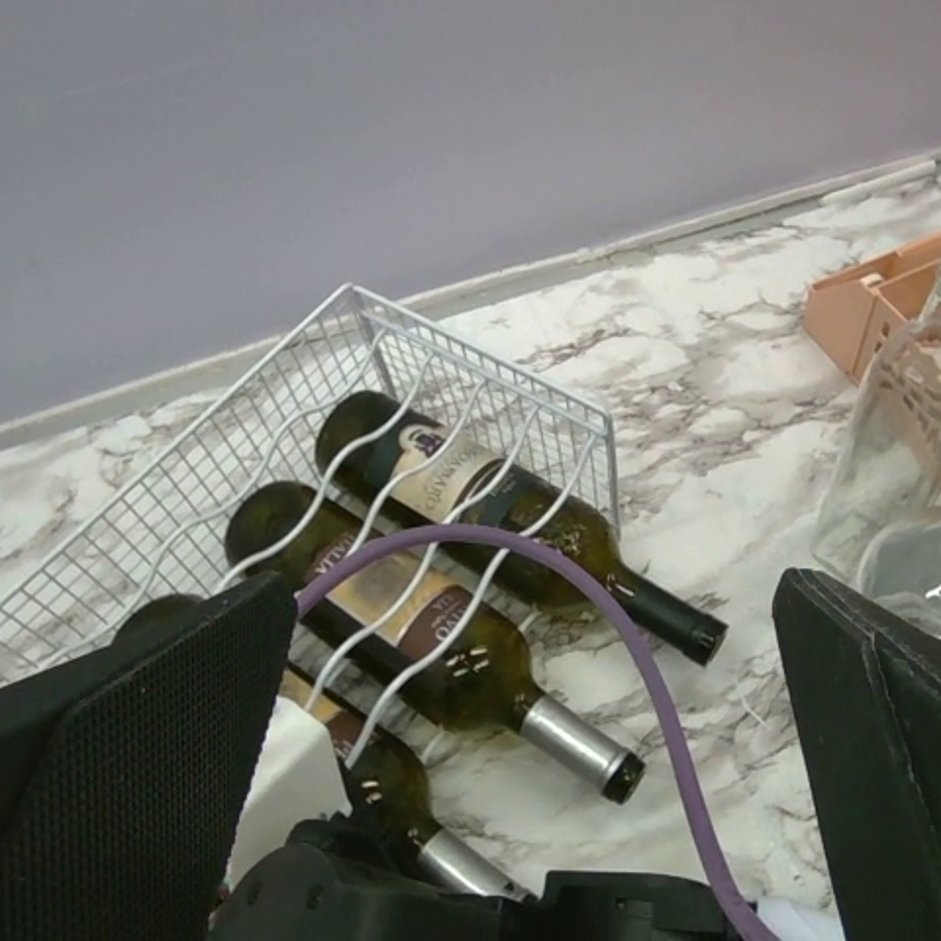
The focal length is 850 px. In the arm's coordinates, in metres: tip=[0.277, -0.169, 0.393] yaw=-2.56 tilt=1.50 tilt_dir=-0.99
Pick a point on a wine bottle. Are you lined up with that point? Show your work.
Wine bottle: pixel (385, 779)
Going straight down, the gripper lands at: (596, 931)
Gap right in the picture ≈ -0.108 m
Gap up in the picture ≈ 0.065 m
Picture right, in the arm's axes = (cos(yaw), sin(yaw)) = (cos(-2.56), sin(-2.56)) = (-0.836, -0.549)
Picture up, in the arm's axes = (-sin(yaw), cos(yaw)) = (0.549, -0.836)
Move = gap right × picture right + gap up × picture up = -0.108 × (-0.836, -0.549) + 0.065 × (0.549, -0.836) = (0.126, 0.005) m
New position = tip + move = (0.277, -0.169) + (0.126, 0.005) = (0.403, -0.164) m
Length of the move = √(0.126² + 0.005²) = 0.126 m
Lined up (within 0.02 m)? 0.126 ≥ 0.02, so no
